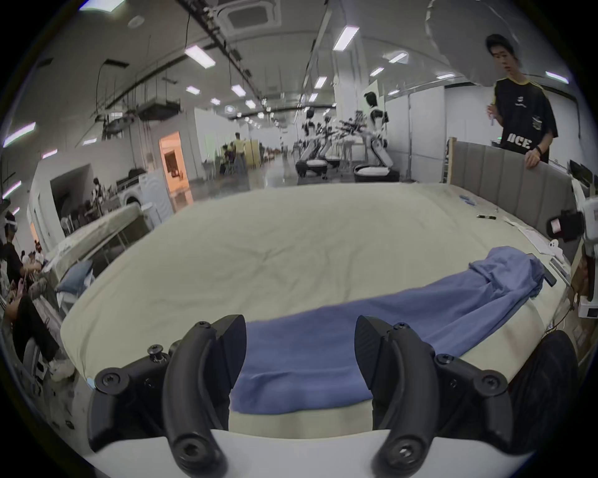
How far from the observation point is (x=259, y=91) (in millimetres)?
5966

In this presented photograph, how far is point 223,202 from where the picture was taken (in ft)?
3.211

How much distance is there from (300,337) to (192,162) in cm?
784.5

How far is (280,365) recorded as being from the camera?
20.4 cm

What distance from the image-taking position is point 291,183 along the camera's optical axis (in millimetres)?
3549

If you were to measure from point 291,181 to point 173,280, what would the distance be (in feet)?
11.925

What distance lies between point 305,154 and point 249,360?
160.88 inches

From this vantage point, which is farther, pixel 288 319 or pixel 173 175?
pixel 173 175

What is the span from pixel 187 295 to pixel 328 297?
307 mm

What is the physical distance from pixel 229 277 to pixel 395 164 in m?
4.313

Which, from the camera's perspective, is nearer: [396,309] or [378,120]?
[396,309]

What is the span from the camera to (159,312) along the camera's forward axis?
0.285 meters

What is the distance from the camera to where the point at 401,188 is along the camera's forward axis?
92.2 cm

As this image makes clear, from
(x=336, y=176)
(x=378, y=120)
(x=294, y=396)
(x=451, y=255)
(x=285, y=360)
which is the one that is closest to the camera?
(x=294, y=396)

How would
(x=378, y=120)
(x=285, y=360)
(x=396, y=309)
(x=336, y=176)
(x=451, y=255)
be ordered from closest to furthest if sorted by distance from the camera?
(x=285, y=360) < (x=396, y=309) < (x=451, y=255) < (x=378, y=120) < (x=336, y=176)

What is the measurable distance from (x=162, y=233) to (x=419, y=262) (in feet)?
3.333

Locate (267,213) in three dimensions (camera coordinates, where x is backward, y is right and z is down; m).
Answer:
(-0.721, -0.132, -0.113)

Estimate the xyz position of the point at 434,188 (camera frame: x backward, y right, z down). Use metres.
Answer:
(-0.921, 0.902, -0.344)

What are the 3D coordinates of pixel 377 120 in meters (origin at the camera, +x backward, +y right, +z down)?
(-1.961, 1.091, -1.686)

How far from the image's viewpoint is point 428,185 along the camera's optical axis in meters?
0.988

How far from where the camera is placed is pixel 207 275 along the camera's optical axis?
391mm

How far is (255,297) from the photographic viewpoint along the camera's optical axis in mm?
320
